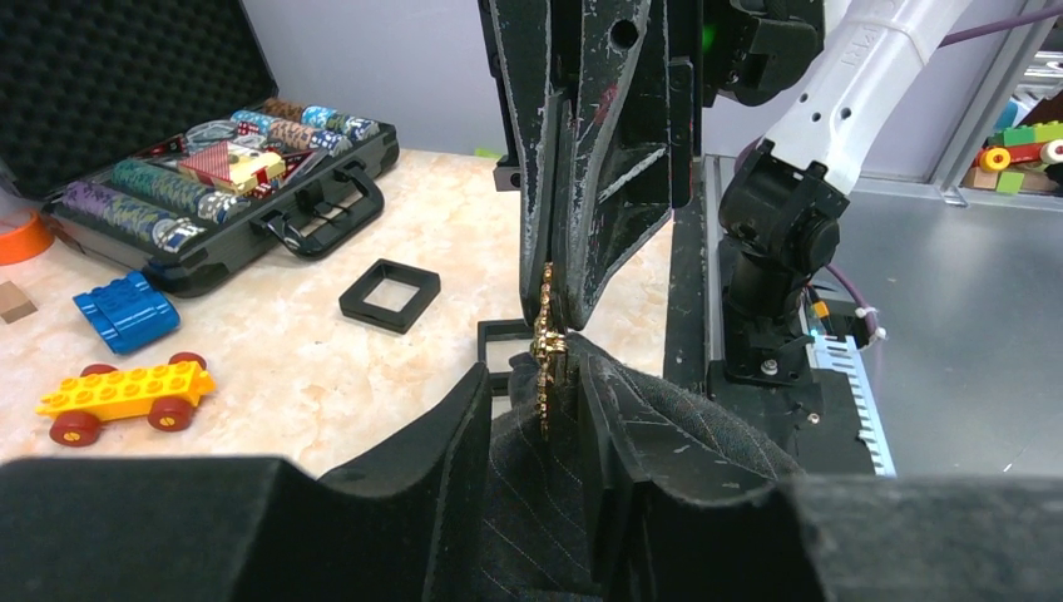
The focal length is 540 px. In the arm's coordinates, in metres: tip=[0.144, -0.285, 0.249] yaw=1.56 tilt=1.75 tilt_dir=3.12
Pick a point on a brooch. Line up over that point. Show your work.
Brooch: pixel (545, 345)
Going straight down, the gripper lands at: (540, 371)
Gap right in the image ≈ 0.002 m
Gap up in the image ≈ -0.010 m (measured parallel to the ground, though from here the point appears above the landing spot)
Image right, in the arm's axes = (cos(yaw), sin(yaw)) = (cos(1.56), sin(1.56)) = (0.011, 1.000)
Image up, in the arm's axes = (-sin(yaw), cos(yaw)) = (-1.000, 0.011)
Move = gap right × image right + gap up × image up = 0.002 × (0.011, 1.000) + (-0.010) × (-1.000, 0.011) = (0.010, 0.002) m
Target = tip + move = (0.144, -0.285) + (0.010, 0.002) = (0.154, -0.283) m
Length of the move = √(0.010² + 0.002²) = 0.010 m
Lined up already (within 0.02 m)? 0.010 < 0.02, so yes
